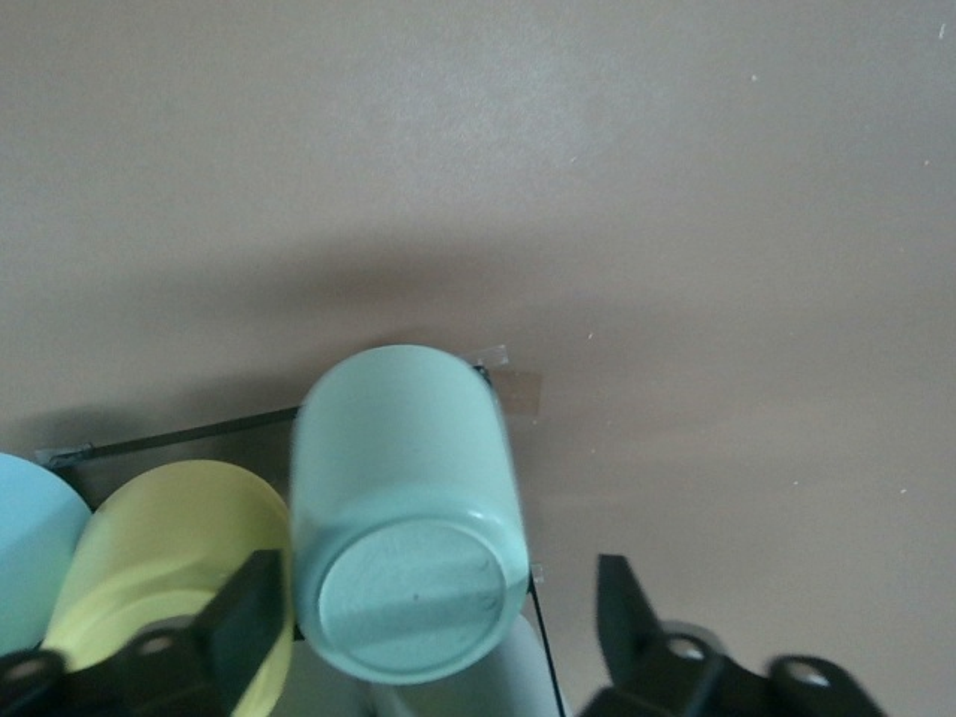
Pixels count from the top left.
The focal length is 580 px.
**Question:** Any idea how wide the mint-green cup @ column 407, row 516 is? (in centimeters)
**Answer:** 6.1 cm

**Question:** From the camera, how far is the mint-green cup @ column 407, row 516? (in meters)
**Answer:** 0.140 m

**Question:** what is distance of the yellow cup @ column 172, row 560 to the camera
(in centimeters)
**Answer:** 15.2 cm

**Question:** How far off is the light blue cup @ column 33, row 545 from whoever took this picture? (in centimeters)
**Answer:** 17.9 cm

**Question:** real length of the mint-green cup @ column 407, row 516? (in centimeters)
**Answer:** 10.3 cm

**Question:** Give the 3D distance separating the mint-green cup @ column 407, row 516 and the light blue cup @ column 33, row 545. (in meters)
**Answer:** 0.130 m

